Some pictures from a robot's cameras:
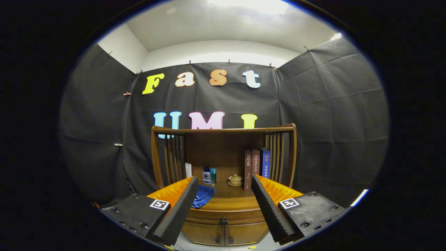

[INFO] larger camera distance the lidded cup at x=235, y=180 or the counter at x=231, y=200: The lidded cup
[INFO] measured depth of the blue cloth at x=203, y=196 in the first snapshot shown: 41.8 cm
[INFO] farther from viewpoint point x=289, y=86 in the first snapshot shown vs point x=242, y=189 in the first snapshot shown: Point x=289, y=86 in the first snapshot shown
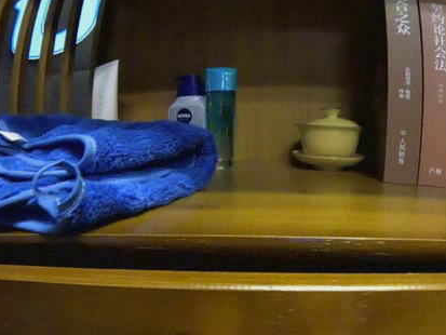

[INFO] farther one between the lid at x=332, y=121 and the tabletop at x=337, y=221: The lid
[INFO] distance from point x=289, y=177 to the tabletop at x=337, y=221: 16.4 cm
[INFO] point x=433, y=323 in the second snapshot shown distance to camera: 9.8 cm
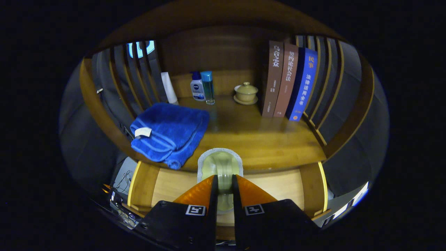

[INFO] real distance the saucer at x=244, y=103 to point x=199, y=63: 24.6 cm
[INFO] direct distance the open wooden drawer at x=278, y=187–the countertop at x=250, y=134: 20.7 cm
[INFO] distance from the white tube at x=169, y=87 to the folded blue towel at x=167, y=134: 23.4 cm
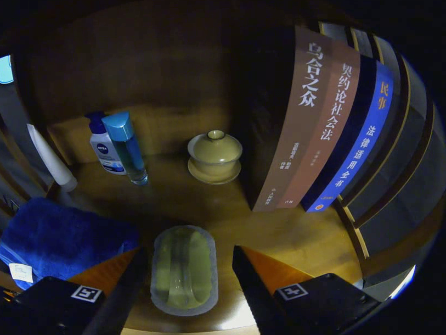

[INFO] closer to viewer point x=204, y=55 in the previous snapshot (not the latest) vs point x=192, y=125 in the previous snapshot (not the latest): Point x=192, y=125 in the previous snapshot (not the latest)
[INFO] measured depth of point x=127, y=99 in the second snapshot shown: 52.1 cm
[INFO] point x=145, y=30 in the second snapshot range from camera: 50.8 cm
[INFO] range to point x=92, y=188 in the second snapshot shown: 17.3 cm
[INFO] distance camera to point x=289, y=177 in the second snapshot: 33.6 cm
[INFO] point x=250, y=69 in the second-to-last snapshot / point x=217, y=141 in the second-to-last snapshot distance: 32.4 cm
